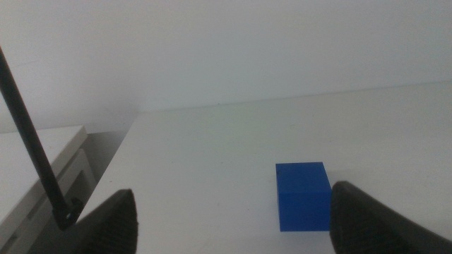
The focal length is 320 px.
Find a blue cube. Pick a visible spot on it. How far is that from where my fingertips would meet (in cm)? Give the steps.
Where the fingertips would meet: pixel (239, 205), depth ≈ 11.9 cm
Blue cube: pixel (304, 195), depth ≈ 30.5 cm
Forward = object depth - fingertip depth = 30.5 - 11.9 = 18.6 cm
Right of the fingertips ≈ 6.7 cm
Down from the fingertips ≈ 3.5 cm
Distance = sqrt(forward^2 + right^2 + down^2) = sqrt(18.6^2 + 6.7^2 + 3.5^2) = 20.1 cm
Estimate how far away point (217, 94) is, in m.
0.644
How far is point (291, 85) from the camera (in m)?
0.632
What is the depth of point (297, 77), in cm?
62.4
